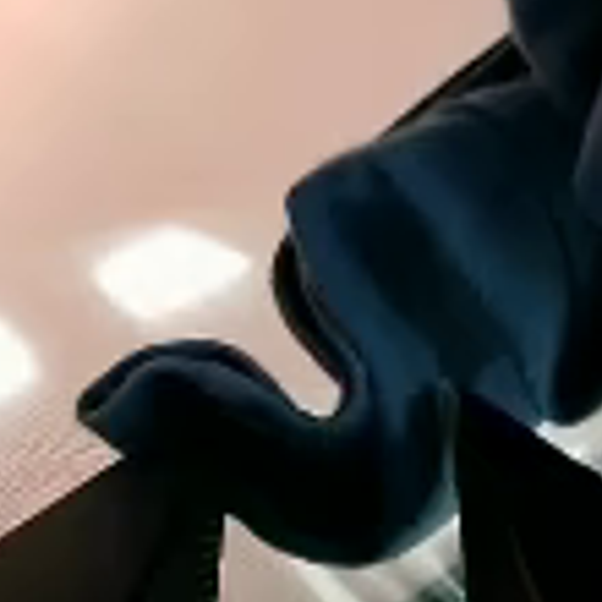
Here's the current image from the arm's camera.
[request] Estimate how far from the lens the point at (435, 46) is.
[reply] The estimated depth of the point at (435, 46) from the camera is 220 mm.
[request] Estimate how far from the lens the point at (281, 123) is.
[reply] The estimated depth of the point at (281, 123) from the camera is 209 mm.
[request] Estimate how far from the lens the point at (177, 281) is.
[reply] The estimated depth of the point at (177, 281) from the camera is 213 mm.
[request] Estimate how far from the lens the point at (84, 35) is.
[reply] The estimated depth of the point at (84, 35) from the camera is 178 mm.
[request] Estimate how far from the lens the point at (188, 227) is.
[reply] The estimated depth of the point at (188, 227) from the camera is 209 mm.
[request] Estimate how far from the lens the point at (243, 238) is.
[reply] The estimated depth of the point at (243, 238) from the camera is 217 mm.
